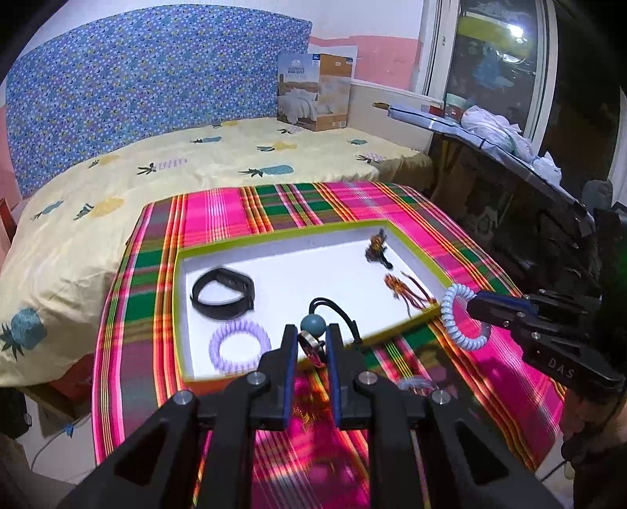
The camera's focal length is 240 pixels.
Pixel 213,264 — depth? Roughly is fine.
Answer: It's about 26 centimeters away.
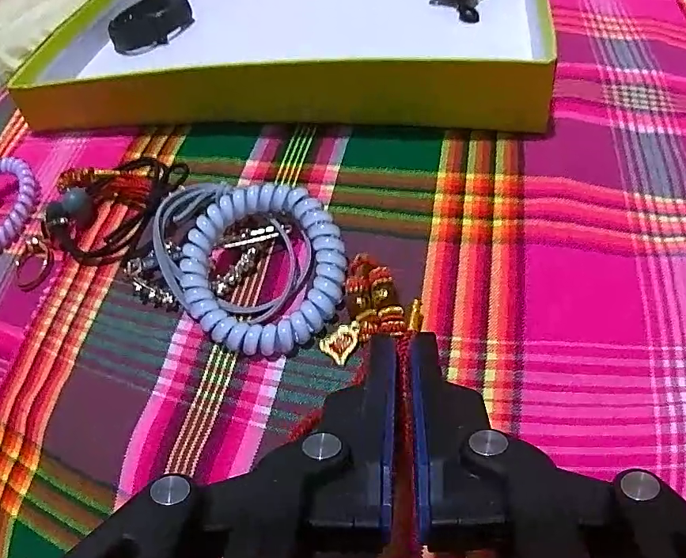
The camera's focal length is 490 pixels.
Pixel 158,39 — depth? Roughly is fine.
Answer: It's about 25 centimeters away.
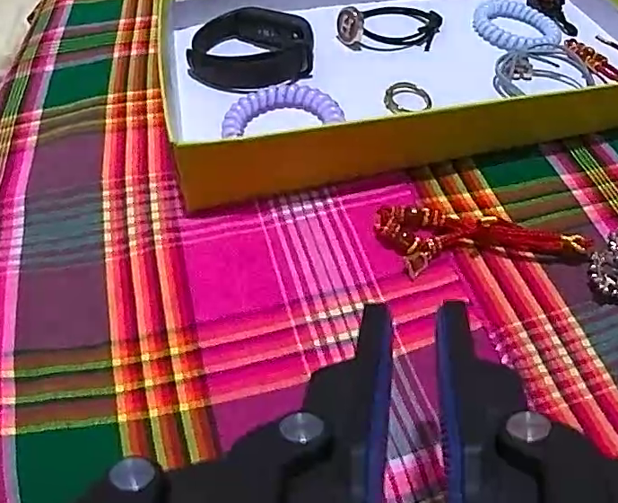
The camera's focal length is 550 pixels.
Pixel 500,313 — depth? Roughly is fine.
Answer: It's about 19 centimeters away.
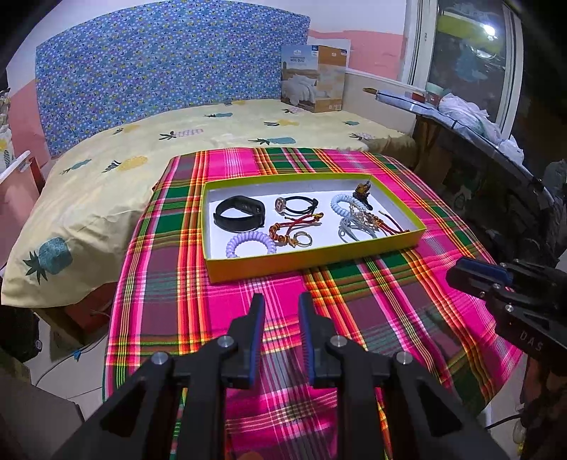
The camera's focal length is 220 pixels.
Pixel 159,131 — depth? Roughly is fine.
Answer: It's about 83 centimeters away.
